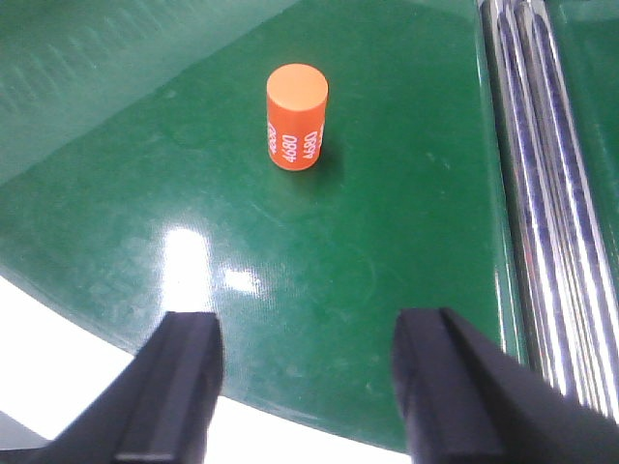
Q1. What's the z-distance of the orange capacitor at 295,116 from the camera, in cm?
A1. approximately 34.3 centimeters

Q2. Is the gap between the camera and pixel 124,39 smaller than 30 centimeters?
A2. no

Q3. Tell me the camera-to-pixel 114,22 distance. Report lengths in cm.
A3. approximately 47.8 centimeters

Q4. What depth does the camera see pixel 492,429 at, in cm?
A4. approximately 7.2 centimeters

